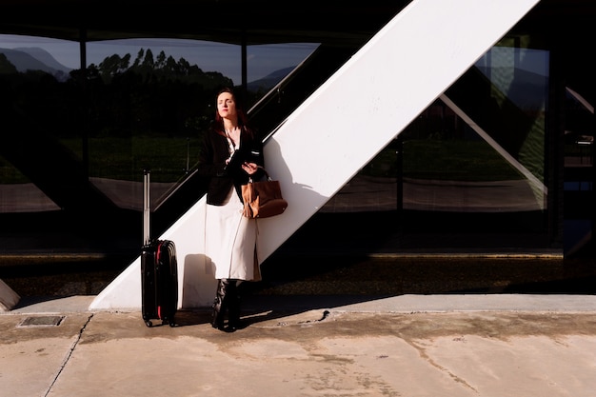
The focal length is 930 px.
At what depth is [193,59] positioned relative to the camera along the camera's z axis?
1015cm

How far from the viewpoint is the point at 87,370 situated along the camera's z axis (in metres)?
5.56

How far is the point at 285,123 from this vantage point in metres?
6.99

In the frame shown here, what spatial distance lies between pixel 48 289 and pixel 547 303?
4.50 m

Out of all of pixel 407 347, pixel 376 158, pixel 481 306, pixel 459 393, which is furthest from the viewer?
pixel 376 158

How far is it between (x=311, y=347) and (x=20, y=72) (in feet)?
18.3

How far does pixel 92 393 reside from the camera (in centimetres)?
514

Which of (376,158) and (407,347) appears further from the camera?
(376,158)

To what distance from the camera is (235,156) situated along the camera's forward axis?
6.66m

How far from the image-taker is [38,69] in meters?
10.1

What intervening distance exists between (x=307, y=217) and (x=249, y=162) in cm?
66

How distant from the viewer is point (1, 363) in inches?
226

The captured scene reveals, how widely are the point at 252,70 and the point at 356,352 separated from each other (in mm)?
4943

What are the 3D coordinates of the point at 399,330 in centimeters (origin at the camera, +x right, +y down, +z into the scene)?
(71, 93, 655)

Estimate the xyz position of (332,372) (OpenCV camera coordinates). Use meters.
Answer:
(0.21, 1.04, 5.54)

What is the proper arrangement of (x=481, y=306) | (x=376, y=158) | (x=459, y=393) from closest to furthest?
(x=459, y=393) < (x=481, y=306) < (x=376, y=158)

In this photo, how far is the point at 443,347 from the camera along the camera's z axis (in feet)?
20.0

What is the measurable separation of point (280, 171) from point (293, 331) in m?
1.24

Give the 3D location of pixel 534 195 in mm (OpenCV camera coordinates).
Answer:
(2697, -33, 10609)

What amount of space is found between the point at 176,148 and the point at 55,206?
1519 millimetres

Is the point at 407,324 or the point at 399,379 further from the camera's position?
the point at 407,324

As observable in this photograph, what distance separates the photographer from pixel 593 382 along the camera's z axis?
5.34 m

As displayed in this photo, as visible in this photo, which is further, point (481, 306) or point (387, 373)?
point (481, 306)
